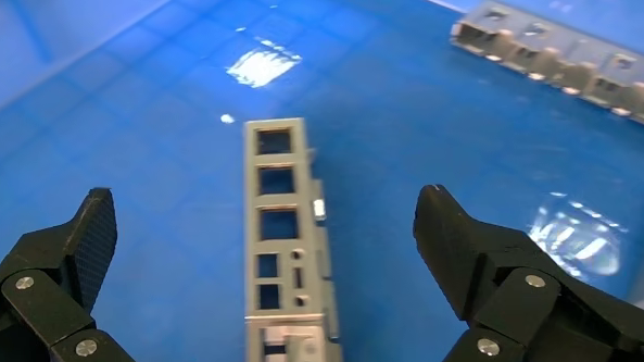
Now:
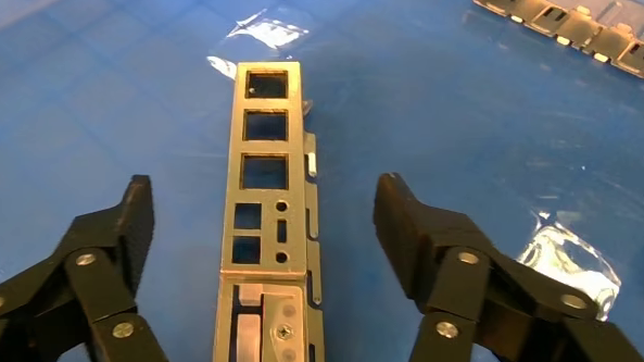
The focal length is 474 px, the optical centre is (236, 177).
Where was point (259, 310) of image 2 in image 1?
[283, 349]
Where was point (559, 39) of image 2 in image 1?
[533, 75]
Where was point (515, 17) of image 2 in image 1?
[492, 57]
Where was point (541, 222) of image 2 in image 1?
hidden
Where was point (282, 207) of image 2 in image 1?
[297, 255]
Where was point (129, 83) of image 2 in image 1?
[146, 140]
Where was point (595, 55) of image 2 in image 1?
[565, 89]
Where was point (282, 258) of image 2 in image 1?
[300, 302]
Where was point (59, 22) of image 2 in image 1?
[75, 84]
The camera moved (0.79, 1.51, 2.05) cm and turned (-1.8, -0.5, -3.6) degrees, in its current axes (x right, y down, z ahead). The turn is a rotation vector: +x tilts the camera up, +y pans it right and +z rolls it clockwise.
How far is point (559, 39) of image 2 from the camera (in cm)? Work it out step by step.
In image 1: (533, 75)
Lens distortion: small
Without the rotation = (533, 75) rotated by (1.8, 0.5, 3.6) degrees = (547, 78)
Disparity in y = 78 - 39 = 39 px
Pixels from centre = 78 - 177 = -99 px
Depth = (focal length * move down - pixels from centre * move ahead) / disparity = (474 * 1.51 - (-99) * 2.05) / 39 = (715.74 - (-202.95)) / 39 = 918.69 / 39 = 23.6 cm
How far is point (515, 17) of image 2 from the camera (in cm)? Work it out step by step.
In image 1: (492, 57)
Lens distortion: small
Without the rotation = (492, 57) rotated by (1.8, 0.5, 3.6) degrees = (507, 57)
Disparity in y = 57 - 17 = 40 px
Pixels from centre = 57 - 177 = -120 px
Depth = (focal length * move down - pixels from centre * move ahead) / disparity = (474 * 1.51 - (-120) * 2.05) / 40 = (715.74 - (-246)) / 40 = 961.74 / 40 = 24.0 cm
